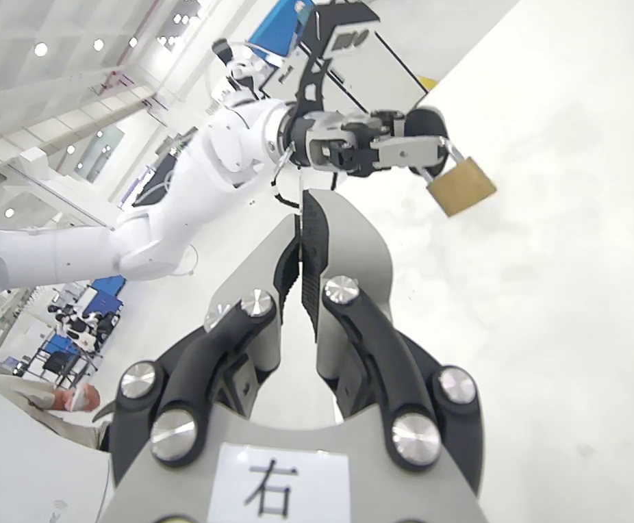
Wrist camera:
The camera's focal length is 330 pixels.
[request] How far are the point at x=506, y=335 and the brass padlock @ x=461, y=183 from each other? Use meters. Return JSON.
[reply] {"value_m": 0.16}
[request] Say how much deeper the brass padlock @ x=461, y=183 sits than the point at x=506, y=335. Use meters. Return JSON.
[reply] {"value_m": 0.06}
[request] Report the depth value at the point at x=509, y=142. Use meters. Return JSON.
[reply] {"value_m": 0.39}
